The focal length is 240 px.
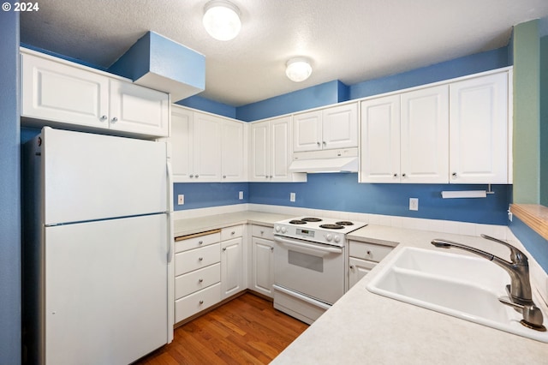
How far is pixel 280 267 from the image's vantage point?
2520mm

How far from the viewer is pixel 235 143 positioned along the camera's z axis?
3242 millimetres

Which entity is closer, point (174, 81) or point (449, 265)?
point (449, 265)

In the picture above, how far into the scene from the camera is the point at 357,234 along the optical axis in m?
2.11

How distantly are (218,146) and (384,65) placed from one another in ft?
6.69

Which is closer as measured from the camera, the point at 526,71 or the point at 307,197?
the point at 526,71

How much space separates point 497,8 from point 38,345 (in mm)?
3605

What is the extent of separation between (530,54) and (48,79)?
3.23 metres

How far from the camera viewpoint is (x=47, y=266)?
138 cm

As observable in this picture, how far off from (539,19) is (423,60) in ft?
2.45

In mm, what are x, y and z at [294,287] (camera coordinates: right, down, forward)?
(210, 1050, 2396)

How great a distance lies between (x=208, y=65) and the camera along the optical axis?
2.39 m

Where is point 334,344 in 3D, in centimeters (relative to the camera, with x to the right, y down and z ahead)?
(18, 48, 71)

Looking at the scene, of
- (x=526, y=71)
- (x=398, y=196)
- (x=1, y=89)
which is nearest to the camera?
(x=1, y=89)

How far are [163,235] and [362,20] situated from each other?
219cm

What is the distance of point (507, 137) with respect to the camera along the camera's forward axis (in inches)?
68.2

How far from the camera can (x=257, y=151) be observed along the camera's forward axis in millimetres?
3279

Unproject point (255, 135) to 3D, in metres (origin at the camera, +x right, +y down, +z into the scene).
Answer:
(-0.25, -0.64, 3.29)

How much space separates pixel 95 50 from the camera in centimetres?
207

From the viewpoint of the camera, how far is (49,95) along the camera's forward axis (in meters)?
1.53

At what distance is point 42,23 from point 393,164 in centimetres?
297

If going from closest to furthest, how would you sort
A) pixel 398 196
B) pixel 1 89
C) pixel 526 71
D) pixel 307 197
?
pixel 1 89 → pixel 526 71 → pixel 398 196 → pixel 307 197
